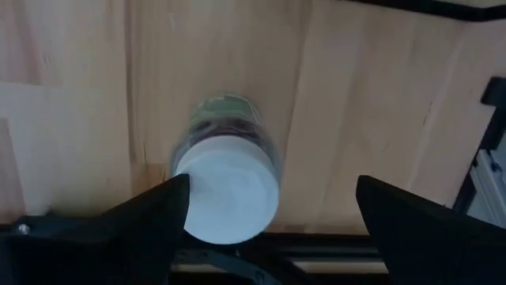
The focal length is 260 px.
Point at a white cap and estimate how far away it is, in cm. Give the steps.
Pixel: (234, 185)
Edges: (220, 136), (237, 242)
Size in pixels = sqrt((237 - 220)^2 + (242 - 136)^2) = 107 px
Physical size: about 5.2 cm
Depth = focal length * physical size / size in pixels = 260 * 5.2 / 107 = 12.6 cm
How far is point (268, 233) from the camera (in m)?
0.272
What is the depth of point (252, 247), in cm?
25.6
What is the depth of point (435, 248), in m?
0.068
